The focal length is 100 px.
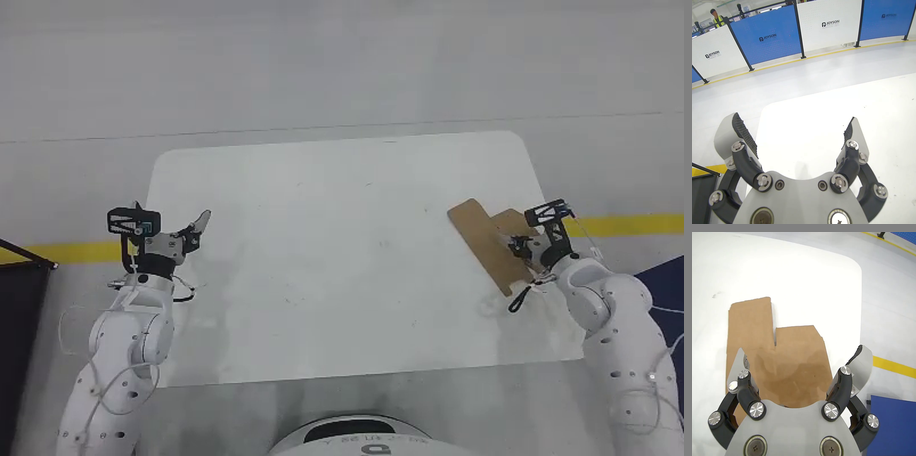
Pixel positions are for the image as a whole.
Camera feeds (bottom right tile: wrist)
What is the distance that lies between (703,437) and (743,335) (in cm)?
15.6

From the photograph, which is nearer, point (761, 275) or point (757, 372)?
point (757, 372)

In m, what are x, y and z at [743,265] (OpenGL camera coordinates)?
(-0.144, 0.184, -0.224)

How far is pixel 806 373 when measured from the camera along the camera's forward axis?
16.6cm

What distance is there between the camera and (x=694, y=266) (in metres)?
0.207

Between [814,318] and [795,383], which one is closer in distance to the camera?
[795,383]

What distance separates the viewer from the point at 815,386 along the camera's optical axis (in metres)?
0.162

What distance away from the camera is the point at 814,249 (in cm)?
27.3

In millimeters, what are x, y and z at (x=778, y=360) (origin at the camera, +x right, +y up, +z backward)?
(-44, -29, -168)

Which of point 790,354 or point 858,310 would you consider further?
point 858,310

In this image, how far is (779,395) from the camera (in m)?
0.152

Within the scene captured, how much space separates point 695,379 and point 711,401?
43mm

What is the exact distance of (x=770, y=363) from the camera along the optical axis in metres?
0.164

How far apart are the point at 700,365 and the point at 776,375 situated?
12.2 centimetres

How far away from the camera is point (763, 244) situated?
0.256 meters

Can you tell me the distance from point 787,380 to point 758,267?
0.259 metres

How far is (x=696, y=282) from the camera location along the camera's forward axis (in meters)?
0.194

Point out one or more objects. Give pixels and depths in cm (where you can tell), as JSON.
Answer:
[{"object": "carton", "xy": [778, 350], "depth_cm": 17.2}, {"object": "dark blue mat", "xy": [904, 422]}]
